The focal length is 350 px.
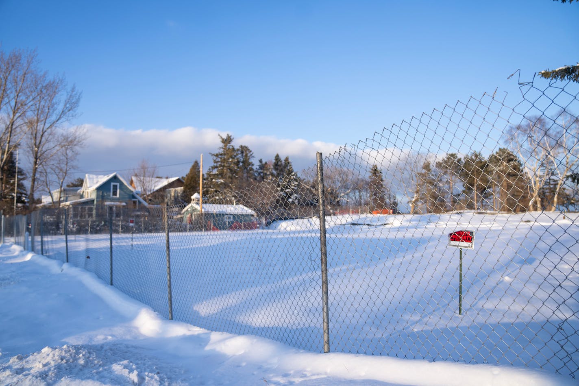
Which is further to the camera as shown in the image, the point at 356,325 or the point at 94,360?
the point at 356,325

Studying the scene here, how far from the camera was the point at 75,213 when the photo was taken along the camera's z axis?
13336 millimetres

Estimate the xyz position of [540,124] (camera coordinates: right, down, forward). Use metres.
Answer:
(1.44, -0.39, 2.01)

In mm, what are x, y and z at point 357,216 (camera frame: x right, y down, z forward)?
(638, 226, 3322)

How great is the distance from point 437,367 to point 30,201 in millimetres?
32341

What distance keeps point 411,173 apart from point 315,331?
12.8 feet

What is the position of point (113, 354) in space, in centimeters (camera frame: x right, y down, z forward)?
(-178, 164, 357)

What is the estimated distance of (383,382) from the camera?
8.46 feet

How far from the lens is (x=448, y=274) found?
32.9ft

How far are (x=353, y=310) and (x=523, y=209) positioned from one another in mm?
5023

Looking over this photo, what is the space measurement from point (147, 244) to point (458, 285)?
9308mm

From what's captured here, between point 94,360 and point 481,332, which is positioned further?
point 481,332

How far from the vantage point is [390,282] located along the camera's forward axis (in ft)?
29.4

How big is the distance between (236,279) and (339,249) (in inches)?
249

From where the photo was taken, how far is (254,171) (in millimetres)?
57344

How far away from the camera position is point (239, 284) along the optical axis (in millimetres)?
8992

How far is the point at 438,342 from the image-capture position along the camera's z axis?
17.2ft

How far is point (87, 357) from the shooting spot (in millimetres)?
3287

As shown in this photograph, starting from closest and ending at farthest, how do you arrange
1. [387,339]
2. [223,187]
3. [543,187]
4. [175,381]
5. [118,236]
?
1. [543,187]
2. [175,381]
3. [387,339]
4. [118,236]
5. [223,187]

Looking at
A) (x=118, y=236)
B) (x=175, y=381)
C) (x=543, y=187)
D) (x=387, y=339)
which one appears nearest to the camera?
(x=543, y=187)

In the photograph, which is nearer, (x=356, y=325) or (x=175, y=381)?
(x=175, y=381)

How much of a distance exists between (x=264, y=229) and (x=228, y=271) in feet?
20.8

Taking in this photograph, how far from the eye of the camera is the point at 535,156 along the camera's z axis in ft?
7.07
